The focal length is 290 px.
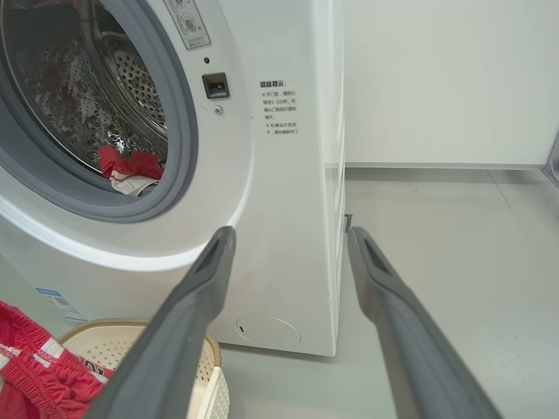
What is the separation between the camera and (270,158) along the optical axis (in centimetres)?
24.7

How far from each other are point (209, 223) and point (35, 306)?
0.61 meters

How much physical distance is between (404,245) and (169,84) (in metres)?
0.59

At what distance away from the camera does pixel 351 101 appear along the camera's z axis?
73.2 centimetres

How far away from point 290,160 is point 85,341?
42.5cm

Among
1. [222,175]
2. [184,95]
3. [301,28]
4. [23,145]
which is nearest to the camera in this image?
[301,28]

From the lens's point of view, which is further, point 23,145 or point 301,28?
point 23,145

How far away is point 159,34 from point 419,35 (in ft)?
1.99

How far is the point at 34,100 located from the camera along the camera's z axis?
0.39 meters

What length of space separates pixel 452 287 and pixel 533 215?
334mm

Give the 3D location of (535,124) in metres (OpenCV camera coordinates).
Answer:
(0.614, -0.204, 0.667)

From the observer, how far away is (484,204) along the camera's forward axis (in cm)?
73.0

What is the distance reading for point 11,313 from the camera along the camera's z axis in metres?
0.22

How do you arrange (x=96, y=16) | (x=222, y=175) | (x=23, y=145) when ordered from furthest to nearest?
(x=96, y=16) > (x=23, y=145) > (x=222, y=175)

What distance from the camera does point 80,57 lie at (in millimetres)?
524

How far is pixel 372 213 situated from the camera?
2.488 feet

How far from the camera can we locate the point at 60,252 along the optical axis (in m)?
0.40

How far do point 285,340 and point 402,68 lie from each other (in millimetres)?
634

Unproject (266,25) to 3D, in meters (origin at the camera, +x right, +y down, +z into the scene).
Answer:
(-0.009, -0.122, 0.188)

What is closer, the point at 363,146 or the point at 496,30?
the point at 496,30

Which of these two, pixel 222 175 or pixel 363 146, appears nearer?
pixel 222 175

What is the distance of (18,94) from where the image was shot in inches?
14.08

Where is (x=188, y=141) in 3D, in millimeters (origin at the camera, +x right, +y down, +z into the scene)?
(-87, -64, 270)
